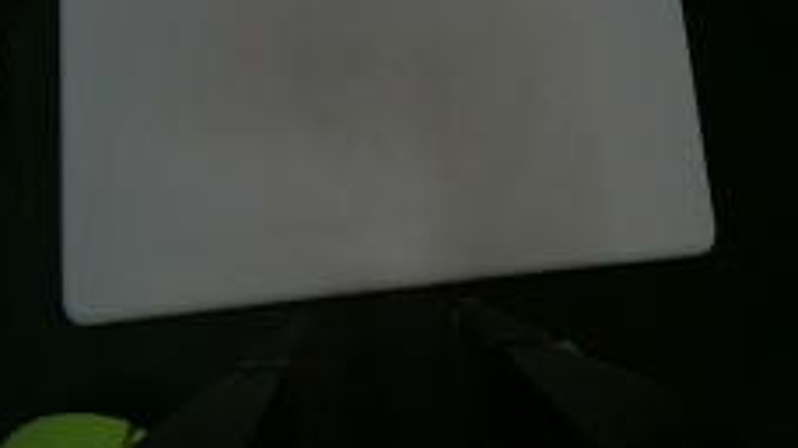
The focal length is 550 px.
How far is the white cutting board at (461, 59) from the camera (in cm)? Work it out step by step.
True size ~ 26.7 cm
Edge pixels: (64, 59), (687, 59)
Apparent size = 687 - 64 = 623 px
Distance from the camera = focal length * true size / apparent size = 550 * 26.7 / 623 = 23.6 cm
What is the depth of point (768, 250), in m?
0.24
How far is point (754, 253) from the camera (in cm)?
24.2
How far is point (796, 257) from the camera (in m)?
0.24
